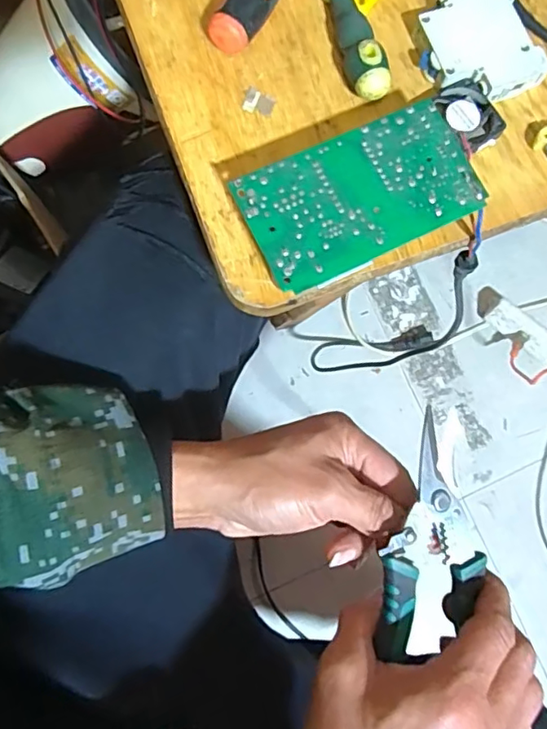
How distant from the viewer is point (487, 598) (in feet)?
1.019

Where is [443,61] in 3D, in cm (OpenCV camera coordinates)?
(10.1, -18.1, 30.8)

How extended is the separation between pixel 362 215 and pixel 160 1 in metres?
0.196

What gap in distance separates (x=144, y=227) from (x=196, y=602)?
0.826 ft

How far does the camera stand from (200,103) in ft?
1.053

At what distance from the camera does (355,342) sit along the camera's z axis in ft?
2.813

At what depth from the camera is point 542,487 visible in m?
0.819

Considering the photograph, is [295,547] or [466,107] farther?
[295,547]

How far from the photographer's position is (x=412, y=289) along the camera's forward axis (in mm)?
868

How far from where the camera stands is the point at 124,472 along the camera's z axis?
31.5 centimetres

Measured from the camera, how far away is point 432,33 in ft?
1.021

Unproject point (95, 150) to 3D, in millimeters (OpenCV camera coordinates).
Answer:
(-256, -316, 797)

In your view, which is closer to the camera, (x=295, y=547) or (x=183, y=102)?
(x=183, y=102)

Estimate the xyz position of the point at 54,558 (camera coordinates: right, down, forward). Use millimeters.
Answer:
(-114, 100, 312)

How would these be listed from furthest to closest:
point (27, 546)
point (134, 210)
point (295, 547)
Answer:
point (295, 547) → point (134, 210) → point (27, 546)

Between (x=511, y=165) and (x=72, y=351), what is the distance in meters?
0.300

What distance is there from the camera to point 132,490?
1.033ft

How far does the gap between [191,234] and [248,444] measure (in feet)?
0.462

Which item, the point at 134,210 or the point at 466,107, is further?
the point at 134,210

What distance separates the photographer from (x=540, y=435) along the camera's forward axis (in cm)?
83.4

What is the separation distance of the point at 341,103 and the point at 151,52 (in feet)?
0.392

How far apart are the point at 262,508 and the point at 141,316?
0.483 feet

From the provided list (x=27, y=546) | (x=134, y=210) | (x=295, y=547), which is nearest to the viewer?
(x=27, y=546)
